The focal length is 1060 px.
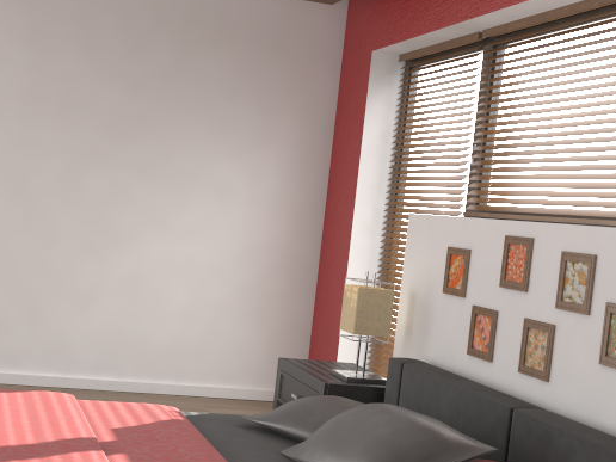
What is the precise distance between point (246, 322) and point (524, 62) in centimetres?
241

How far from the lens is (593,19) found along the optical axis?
4.30m

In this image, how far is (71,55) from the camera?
19.6ft

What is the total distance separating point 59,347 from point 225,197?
1309 mm

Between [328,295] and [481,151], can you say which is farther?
[328,295]

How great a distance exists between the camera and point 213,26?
245 inches

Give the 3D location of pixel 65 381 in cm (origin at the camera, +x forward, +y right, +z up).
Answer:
(601, -140, -87)

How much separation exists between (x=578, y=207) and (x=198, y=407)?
2.58 m

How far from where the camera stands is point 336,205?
6.30 meters

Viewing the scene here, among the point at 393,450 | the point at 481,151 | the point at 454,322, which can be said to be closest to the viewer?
the point at 393,450

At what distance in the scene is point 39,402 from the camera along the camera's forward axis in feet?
12.2

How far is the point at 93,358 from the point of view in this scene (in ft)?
19.9

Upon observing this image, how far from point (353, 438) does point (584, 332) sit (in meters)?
0.87

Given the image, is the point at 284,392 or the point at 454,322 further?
the point at 284,392

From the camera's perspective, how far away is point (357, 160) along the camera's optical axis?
604 cm

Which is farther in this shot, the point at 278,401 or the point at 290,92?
the point at 290,92

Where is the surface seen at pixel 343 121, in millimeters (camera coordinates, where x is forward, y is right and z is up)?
(6334, 207, 654)

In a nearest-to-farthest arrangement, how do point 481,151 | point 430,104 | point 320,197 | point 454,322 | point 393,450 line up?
1. point 393,450
2. point 454,322
3. point 481,151
4. point 430,104
5. point 320,197

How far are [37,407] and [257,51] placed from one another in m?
3.22

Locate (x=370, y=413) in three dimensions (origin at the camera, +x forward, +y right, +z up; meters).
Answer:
(3.42, 0.20, -0.59)

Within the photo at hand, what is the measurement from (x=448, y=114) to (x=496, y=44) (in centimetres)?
49

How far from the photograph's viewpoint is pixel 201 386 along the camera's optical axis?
6279 mm

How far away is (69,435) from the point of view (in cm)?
328
